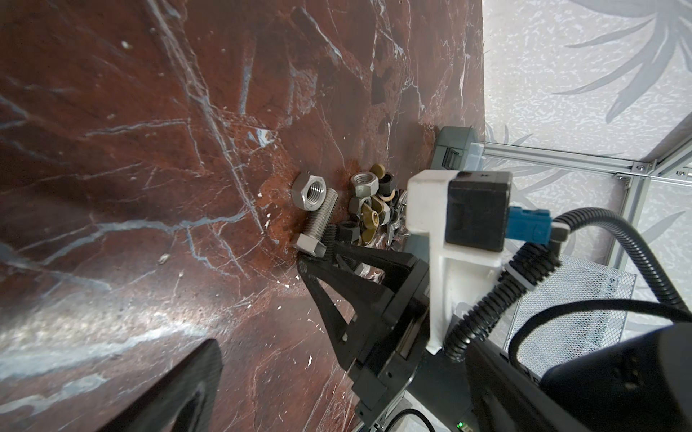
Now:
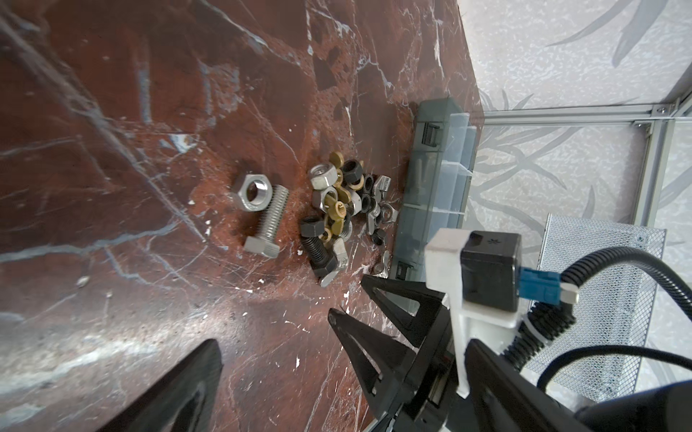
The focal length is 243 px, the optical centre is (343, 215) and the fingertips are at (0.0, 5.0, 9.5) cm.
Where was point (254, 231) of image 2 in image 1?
[302, 229]
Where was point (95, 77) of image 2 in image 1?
[212, 67]
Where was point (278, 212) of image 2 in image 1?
[327, 214]
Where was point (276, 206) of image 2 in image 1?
[326, 207]
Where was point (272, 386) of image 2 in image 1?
[286, 382]
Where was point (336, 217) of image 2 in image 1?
[371, 225]
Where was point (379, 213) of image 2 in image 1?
[398, 225]
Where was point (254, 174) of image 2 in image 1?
[314, 175]
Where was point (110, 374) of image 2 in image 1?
[166, 353]
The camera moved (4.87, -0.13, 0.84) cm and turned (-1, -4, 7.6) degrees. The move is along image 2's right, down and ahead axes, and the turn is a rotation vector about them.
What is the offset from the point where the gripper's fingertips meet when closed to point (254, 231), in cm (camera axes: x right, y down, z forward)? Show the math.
Match in image 1: (302, 229)
Lens distortion: small
Without the rotation = (302, 229) rotated by (1, 4, -7.6) degrees = (321, 229)
Disparity in x = 321 - 254 = 67 px
Pixels from centre = 321 - 343 = -22 px
Depth = (focal length * move right - pixels from centre * move ahead) / disparity = (243 * 4.87 - (-22) * 0.84) / 67 = (1183.41 - (-18.48)) / 67 = 1201.89 / 67 = 17.9 cm
Right of the camera = (x - centre x) * depth / focal length = (254 - 343) * 17.9 / 243 = -6.6 cm
Down from the camera = (y - centre y) * depth / focal length = (231 - 215) * 17.9 / 243 = 1.2 cm
From the fingertips = (right, down, depth) - fingertips = (-6.6, 1.2, 17.9) - (0.0, 5.0, 9.5) = (-6.6, -3.8, 8.4) cm
If I closed now, would that point be between the fingertips? no
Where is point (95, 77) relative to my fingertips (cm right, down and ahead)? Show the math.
Match in image 1: (212, 67)
Lens distortion: small
Without the rotation = (212, 67) rotated by (1, 4, -7.6) degrees = (214, 84)
Disparity in x = 214 - 95 = 119 px
Pixels from centre = 214 - 343 = -129 px
Depth = (focal length * move right - pixels from centre * move ahead) / disparity = (243 * 4.87 - (-129) * 0.84) / 119 = (1183.41 - (-108.36)) / 119 = 1291.77 / 119 = 10.9 cm
Right of the camera ≈ -11.2 cm
Down from the camera ≈ -5.9 cm
From the fingertips = (right, down, depth) - fingertips = (-11.2, -5.9, 10.9) - (0.0, 5.0, 9.5) = (-11.2, -10.9, 1.4) cm
If I closed now, would that point be between the fingertips? no
